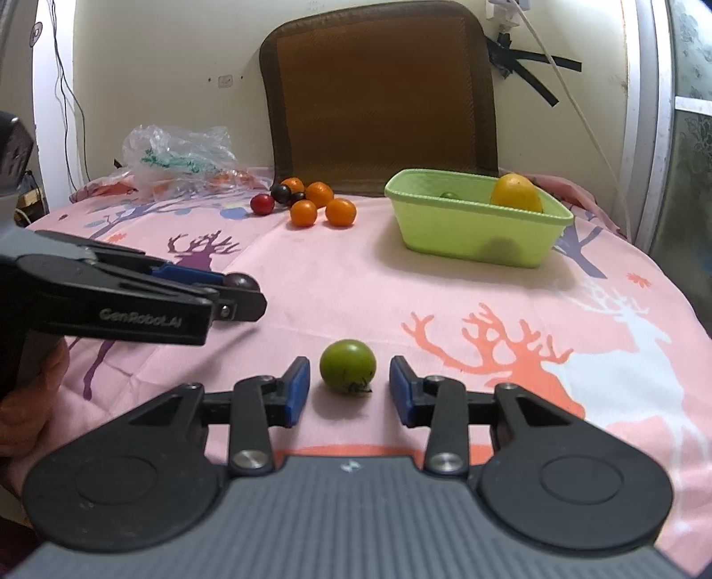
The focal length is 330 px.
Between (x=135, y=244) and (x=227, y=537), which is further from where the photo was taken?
(x=135, y=244)

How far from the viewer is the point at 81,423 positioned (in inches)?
4.93

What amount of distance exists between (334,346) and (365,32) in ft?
1.67

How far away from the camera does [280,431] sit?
0.450ft

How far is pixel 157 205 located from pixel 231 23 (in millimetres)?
375

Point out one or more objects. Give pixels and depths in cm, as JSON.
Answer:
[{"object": "crumpled plastic bag", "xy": [178, 154], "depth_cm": 50.3}, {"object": "green tomato", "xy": [347, 366], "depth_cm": 13.7}, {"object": "brown cushion", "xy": [378, 94], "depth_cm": 46.3}, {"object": "green basket", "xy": [476, 236], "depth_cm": 25.5}, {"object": "yellow fruit", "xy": [516, 193], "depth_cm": 29.2}]

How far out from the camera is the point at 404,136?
0.49 metres

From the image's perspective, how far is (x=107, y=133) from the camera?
619mm

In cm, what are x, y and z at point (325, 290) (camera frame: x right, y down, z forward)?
(-1.7, 0.3, 23.4)

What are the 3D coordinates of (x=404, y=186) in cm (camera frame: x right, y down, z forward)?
(6.3, -11.2, 35.9)

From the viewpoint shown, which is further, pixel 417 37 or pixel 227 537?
pixel 417 37

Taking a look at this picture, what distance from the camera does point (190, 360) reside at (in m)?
0.17

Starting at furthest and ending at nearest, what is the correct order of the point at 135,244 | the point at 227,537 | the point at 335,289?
the point at 135,244 > the point at 335,289 > the point at 227,537

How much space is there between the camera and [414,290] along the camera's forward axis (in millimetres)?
232

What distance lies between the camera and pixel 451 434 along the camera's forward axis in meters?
0.07

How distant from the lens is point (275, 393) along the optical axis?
9.8 cm

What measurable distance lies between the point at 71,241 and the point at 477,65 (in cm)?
54.6

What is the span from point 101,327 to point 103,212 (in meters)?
0.54
